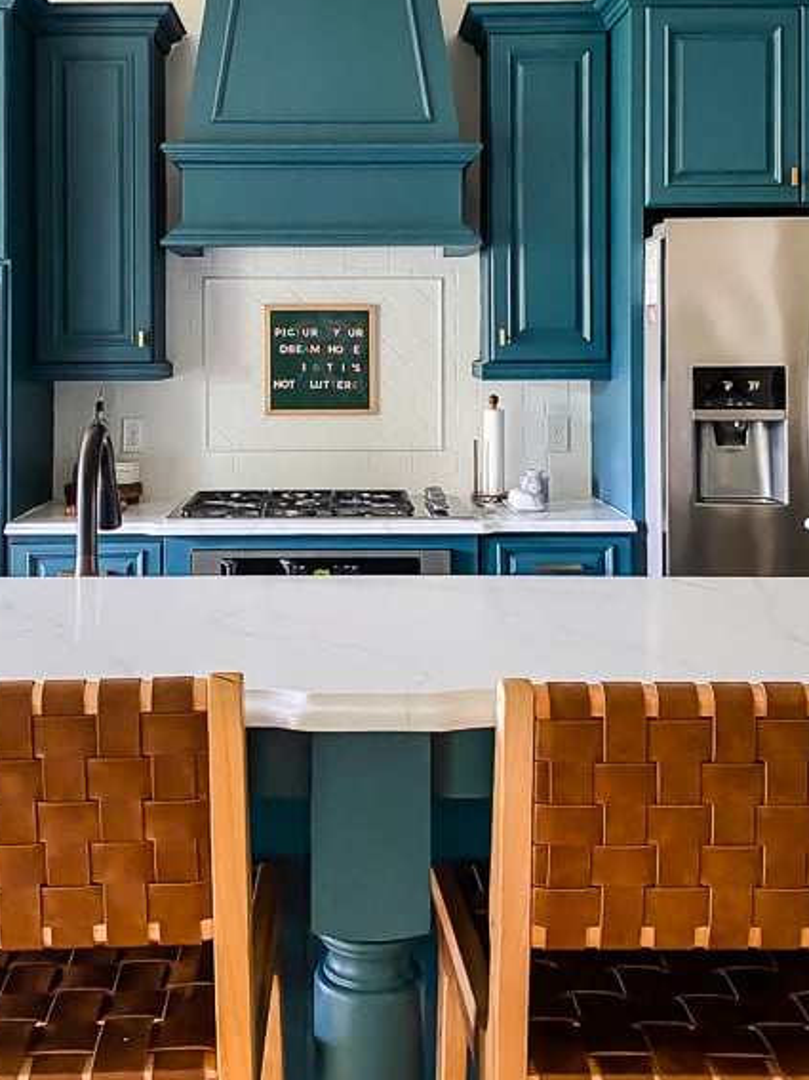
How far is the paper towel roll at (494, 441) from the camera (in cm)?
382.6
